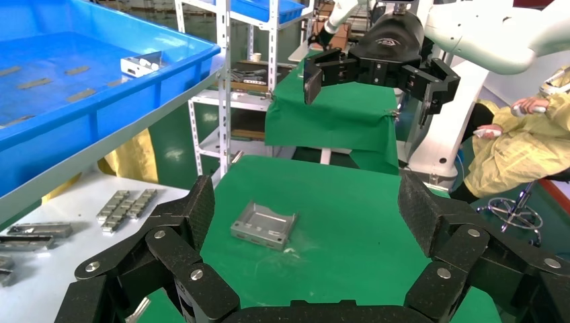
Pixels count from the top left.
1. Let me know how far beyond the spot at pixel (345, 67) the spot at pixel (332, 289) sits along the viewing direction.
roughly 6.1 in
2. Can you tell how far the spot at pixel (317, 299) is from the camera?
roughly 17.5 in
3. How far is the spot at pixel (111, 235) located from the spot at pixel (113, 168)?
roughly 10.6 in
4. How far is the spot at pixel (111, 235) from where the picture was taken?
roughly 23.8 in
